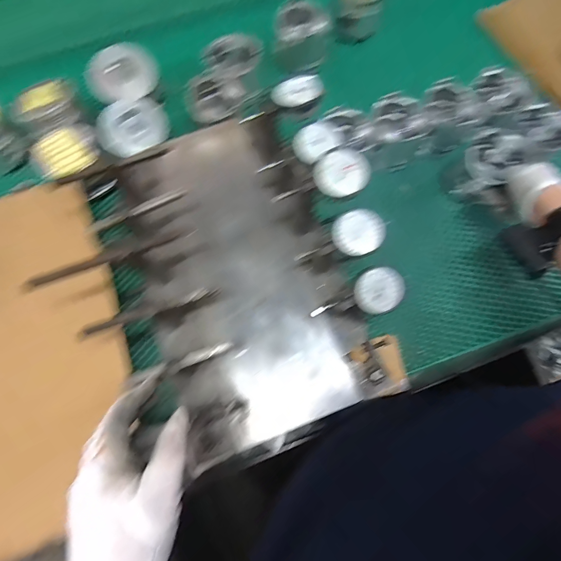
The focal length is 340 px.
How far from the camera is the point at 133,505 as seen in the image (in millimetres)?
219

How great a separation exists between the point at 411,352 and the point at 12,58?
0.943 metres

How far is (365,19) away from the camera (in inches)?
28.43

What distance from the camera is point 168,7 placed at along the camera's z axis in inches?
28.88

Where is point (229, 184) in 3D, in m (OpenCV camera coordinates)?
(-0.069, -0.131, 0.469)

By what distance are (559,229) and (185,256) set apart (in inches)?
18.20

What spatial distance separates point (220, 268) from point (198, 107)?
333mm

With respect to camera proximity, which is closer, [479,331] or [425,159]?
[479,331]

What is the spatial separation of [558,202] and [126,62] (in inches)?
28.30

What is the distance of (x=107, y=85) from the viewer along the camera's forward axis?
23.66 inches

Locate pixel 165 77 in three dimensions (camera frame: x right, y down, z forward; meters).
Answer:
(-0.276, -0.487, 0.826)

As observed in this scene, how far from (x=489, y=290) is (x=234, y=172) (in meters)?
0.461

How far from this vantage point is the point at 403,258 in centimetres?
58.6

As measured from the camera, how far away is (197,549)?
44.1cm

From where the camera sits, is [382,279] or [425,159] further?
[425,159]

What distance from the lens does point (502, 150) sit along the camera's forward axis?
1.876 feet

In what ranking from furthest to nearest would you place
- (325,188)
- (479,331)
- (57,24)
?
(57,24) → (479,331) → (325,188)

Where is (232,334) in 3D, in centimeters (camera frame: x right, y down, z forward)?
(-6.0, 6.7, 42.6)

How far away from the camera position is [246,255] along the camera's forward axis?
459mm

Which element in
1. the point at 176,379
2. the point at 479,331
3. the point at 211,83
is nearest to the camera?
the point at 176,379

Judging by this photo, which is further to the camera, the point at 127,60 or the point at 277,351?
the point at 127,60

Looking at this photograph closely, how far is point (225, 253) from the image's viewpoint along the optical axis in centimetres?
46.4

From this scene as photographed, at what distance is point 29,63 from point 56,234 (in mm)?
433
